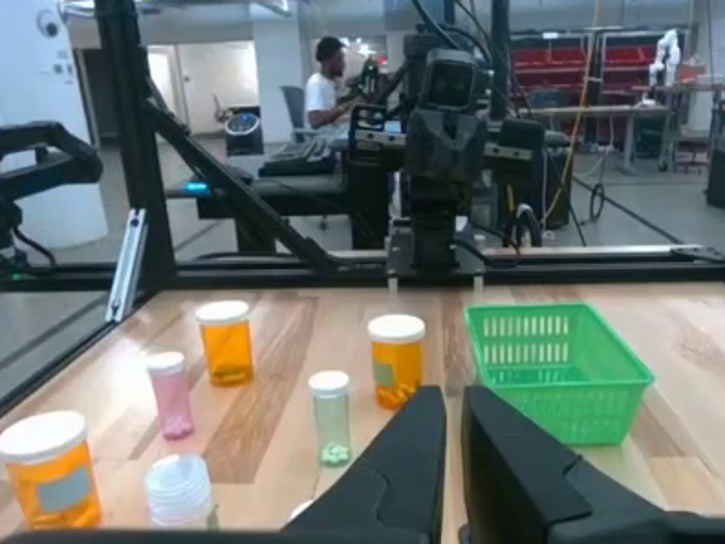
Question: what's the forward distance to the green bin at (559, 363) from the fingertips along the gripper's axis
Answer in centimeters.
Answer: 38.3 cm

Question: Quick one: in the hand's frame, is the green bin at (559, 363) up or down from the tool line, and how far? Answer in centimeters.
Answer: down: 17.3 cm

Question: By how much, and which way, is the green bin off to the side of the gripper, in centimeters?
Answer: right: 13.6 cm

